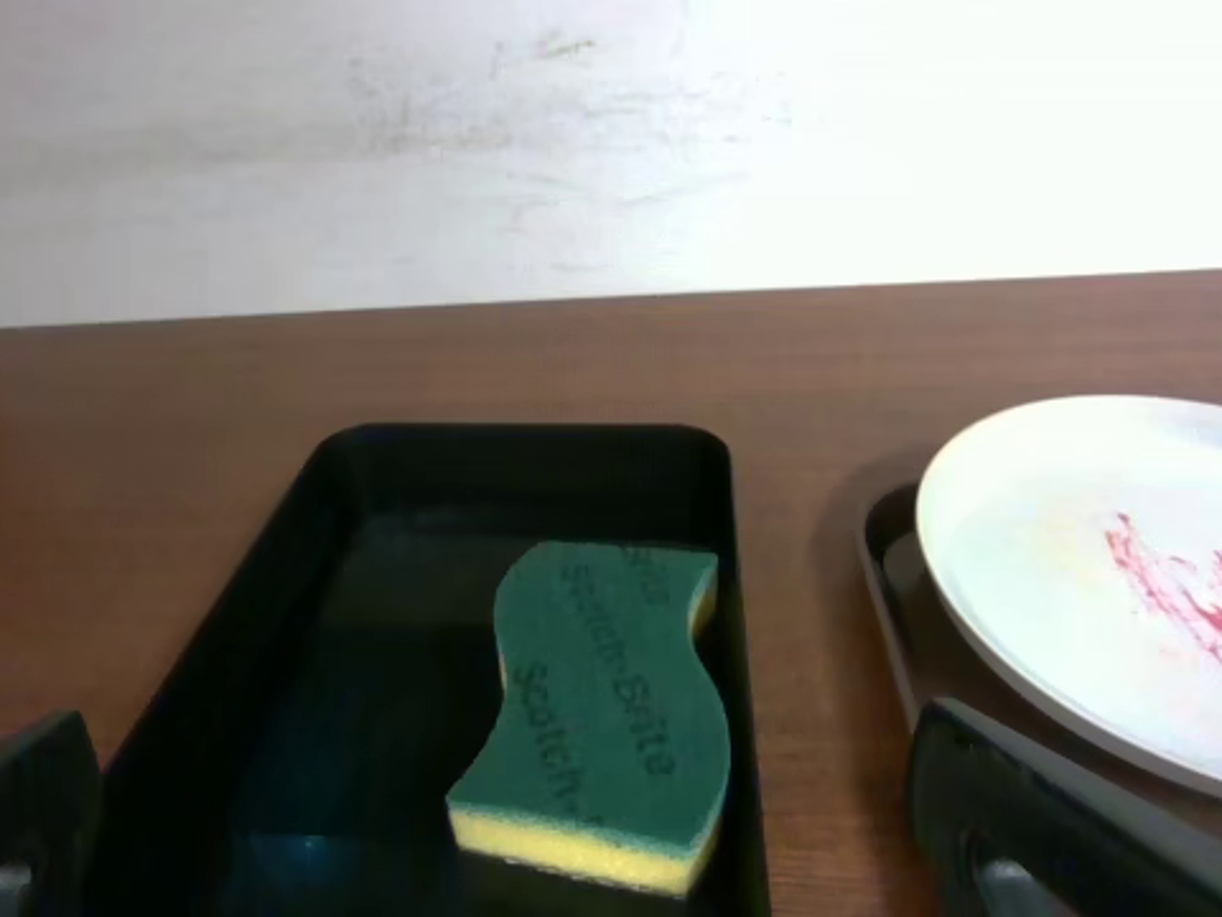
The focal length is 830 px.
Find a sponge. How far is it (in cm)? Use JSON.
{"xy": [589, 793], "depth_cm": 22.2}
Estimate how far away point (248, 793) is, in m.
0.278
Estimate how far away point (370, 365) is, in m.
0.552
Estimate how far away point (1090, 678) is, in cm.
27.4
